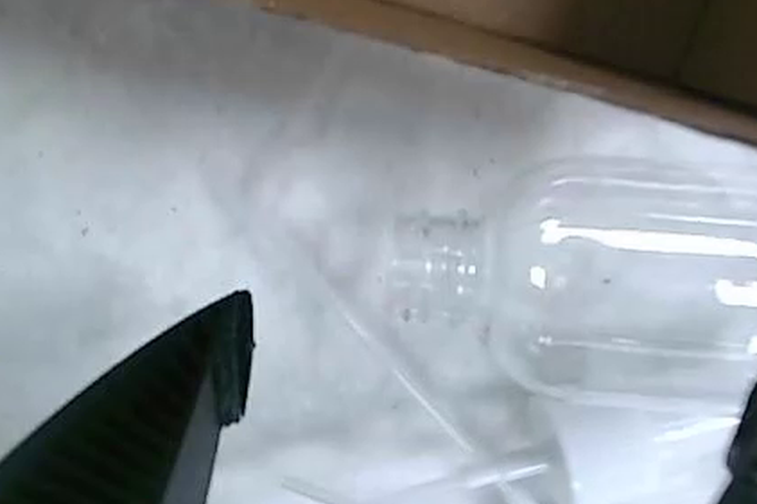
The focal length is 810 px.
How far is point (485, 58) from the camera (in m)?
0.102
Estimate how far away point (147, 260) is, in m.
0.164
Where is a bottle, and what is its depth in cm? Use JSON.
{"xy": [628, 282], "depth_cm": 15.9}
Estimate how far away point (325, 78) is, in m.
0.153
